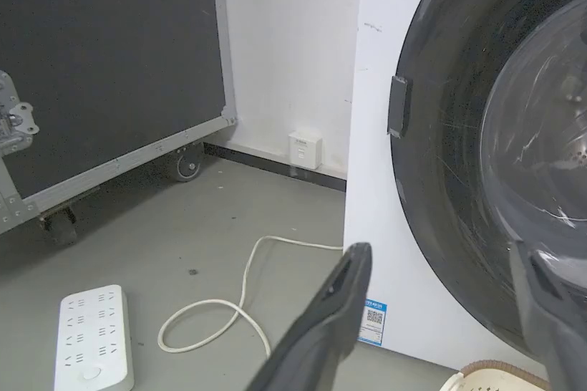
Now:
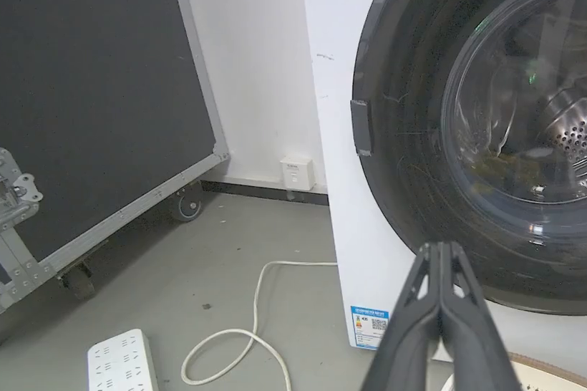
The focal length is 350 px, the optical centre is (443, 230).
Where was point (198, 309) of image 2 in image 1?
[183, 274]
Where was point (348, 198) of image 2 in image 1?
[367, 180]
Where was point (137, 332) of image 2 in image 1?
[116, 288]
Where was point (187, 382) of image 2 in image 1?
[163, 348]
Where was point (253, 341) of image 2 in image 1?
[237, 315]
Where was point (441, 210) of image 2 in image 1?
[465, 208]
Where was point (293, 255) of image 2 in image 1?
[289, 232]
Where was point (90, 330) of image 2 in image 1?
[66, 279]
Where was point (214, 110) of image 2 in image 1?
[229, 72]
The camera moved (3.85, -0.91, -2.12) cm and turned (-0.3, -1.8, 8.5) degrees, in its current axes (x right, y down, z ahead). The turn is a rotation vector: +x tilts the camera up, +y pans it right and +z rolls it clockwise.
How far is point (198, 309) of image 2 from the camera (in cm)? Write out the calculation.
Match in image 1: (183, 274)
Lens distortion: small
Without the rotation = (183, 274) rotated by (0.3, 1.8, -8.5) degrees = (209, 307)
Shift in x = 209 - 198 = 11 px
Pixels from centre = 209 - 443 = -234 px
Depth = (focal length * move right - pixels from centre * move ahead) / shift = (350 * 3.85 - (-234) * (-2.12)) / 11 = (1347.5 - 496.08) / 11 = 851.42 / 11 = 77.4 cm
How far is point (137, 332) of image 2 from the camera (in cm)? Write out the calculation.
Match in image 1: (116, 288)
Lens distortion: too large to triangulate
Depth ~ 68.8 cm
